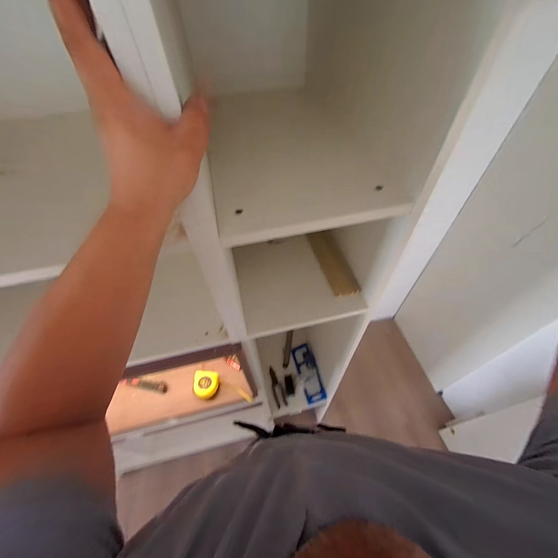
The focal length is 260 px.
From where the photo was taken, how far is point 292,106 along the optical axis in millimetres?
695

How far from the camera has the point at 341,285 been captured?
0.633 meters

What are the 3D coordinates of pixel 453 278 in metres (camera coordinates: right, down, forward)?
(1.078, -0.003, 1.597)

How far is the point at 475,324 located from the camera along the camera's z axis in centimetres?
147.1

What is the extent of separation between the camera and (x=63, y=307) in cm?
23.9

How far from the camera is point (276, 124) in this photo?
2.339 feet

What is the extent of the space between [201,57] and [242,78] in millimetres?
101

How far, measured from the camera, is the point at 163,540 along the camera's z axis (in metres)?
0.214

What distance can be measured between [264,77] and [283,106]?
7.8 centimetres

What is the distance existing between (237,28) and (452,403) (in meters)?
2.011

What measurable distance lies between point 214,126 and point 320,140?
29.0 cm

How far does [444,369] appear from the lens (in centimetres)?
164.9

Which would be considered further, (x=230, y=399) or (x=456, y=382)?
(x=456, y=382)

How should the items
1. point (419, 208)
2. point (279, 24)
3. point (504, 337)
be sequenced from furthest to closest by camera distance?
1. point (504, 337)
2. point (279, 24)
3. point (419, 208)

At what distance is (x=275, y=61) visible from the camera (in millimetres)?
645

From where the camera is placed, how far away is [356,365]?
6.495 ft

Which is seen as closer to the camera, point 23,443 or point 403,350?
point 23,443

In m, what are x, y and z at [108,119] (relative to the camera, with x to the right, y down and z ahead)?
(-0.132, -0.123, 0.200)

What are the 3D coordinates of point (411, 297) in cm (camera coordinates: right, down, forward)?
(95.9, 13.6, 186.7)

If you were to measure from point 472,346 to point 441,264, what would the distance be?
1.687 feet

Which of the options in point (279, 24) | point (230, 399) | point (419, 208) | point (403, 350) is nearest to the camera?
point (419, 208)

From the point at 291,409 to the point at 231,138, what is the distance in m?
1.159

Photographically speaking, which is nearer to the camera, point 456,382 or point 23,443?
point 23,443
